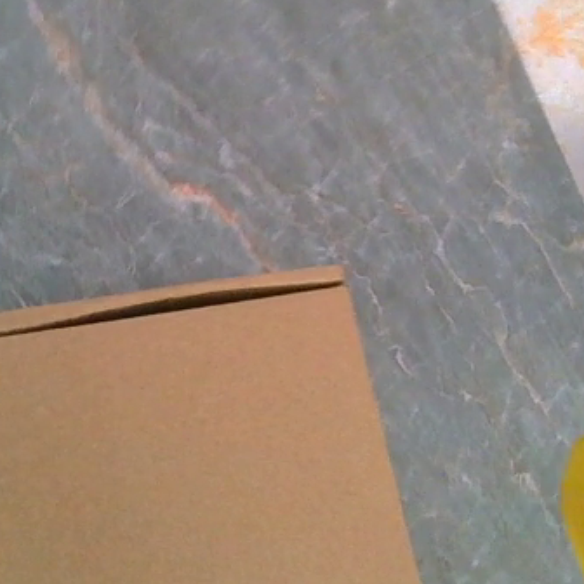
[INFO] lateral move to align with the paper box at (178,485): 0.4 in to the left
